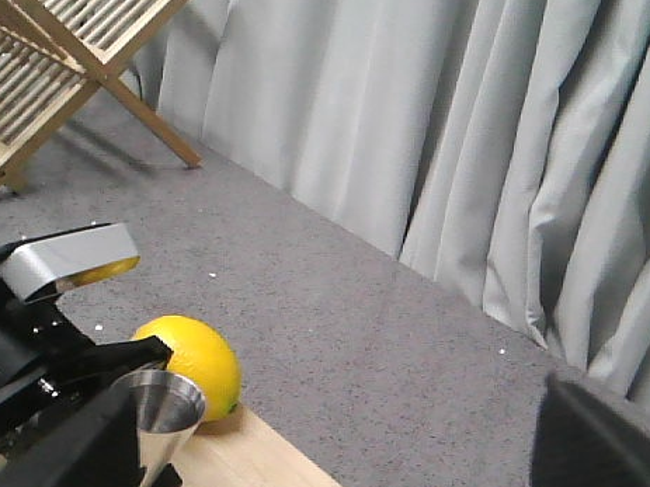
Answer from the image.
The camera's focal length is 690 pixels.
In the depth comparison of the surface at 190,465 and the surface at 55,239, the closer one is the surface at 55,239.
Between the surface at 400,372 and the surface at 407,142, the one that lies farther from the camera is the surface at 407,142.
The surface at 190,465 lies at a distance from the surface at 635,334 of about forty-one centimetres.
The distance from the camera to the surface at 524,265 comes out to sixty-nine centimetres.
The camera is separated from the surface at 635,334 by sixty-three centimetres.
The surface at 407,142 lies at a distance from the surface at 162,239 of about twenty-nine centimetres.
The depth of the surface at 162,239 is seventy-five centimetres.
